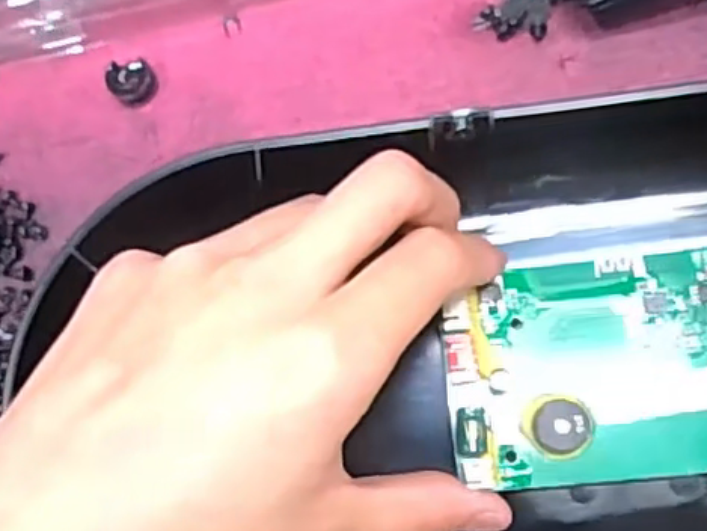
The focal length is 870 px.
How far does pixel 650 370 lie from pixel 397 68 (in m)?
0.115

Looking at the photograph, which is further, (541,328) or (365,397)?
(541,328)

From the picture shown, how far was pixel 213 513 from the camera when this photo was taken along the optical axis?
0.602 feet

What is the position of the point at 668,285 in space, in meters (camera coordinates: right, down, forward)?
(0.085, 0.006, 0.246)

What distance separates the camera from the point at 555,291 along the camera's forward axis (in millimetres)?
249

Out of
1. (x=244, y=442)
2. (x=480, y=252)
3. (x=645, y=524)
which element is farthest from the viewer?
(x=645, y=524)

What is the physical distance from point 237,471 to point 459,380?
0.079 metres

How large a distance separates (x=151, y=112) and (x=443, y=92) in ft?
0.298

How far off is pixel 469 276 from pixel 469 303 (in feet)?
0.101

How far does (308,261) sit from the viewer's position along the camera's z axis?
0.646 ft

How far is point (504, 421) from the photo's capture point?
0.794 feet

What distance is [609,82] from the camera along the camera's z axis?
0.875 ft

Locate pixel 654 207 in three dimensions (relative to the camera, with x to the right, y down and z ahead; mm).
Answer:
(84, -16, 253)

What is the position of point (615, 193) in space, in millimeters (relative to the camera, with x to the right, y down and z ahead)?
(74, -20, 257)

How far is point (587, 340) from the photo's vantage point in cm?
24.5

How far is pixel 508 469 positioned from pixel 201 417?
95 mm

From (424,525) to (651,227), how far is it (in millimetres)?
105

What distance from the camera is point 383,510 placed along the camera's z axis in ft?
0.704

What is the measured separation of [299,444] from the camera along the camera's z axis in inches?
7.40

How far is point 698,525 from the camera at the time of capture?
0.829 feet

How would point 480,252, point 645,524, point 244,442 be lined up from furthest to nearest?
point 645,524 > point 480,252 > point 244,442

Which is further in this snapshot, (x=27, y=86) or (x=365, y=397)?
(x=27, y=86)

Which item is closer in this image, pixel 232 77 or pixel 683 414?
pixel 683 414
